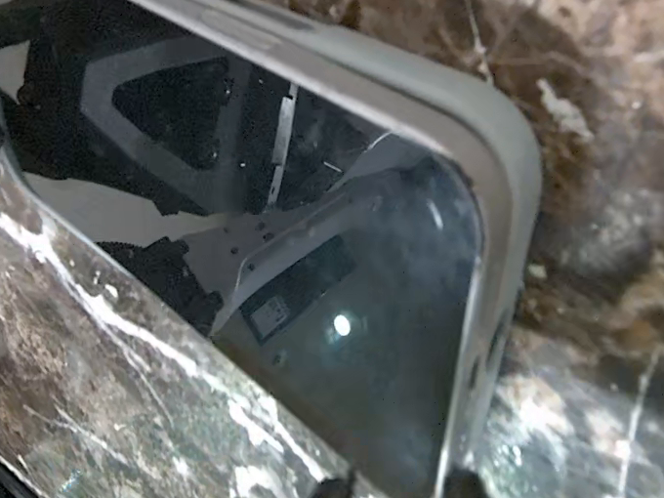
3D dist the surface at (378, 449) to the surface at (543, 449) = 3 cm.
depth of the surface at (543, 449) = 12 cm.
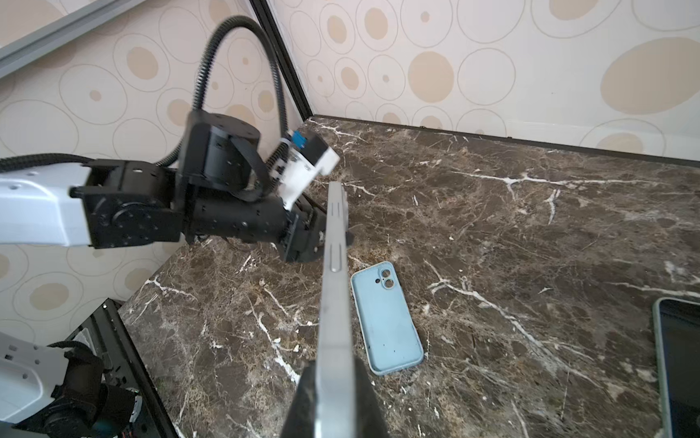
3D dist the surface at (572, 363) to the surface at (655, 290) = 13 cm.
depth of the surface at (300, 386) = 8 cm.
